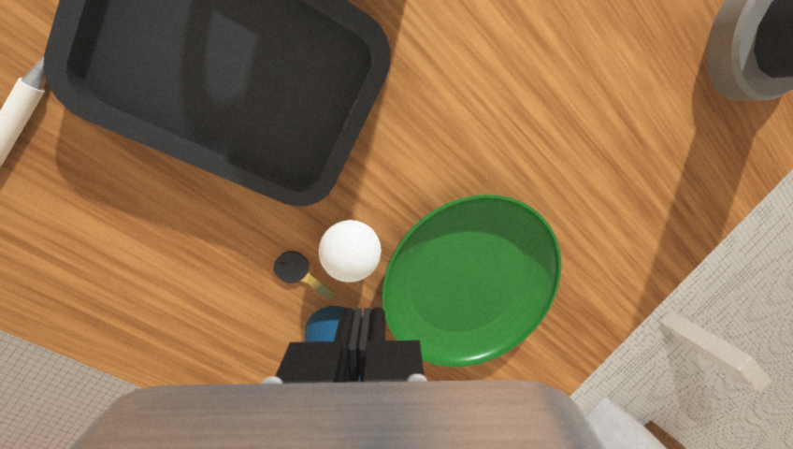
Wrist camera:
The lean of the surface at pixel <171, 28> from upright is 90°.
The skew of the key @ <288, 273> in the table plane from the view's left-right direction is 47°.
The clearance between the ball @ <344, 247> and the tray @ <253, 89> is 19 mm.
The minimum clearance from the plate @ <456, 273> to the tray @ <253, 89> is 59 mm.
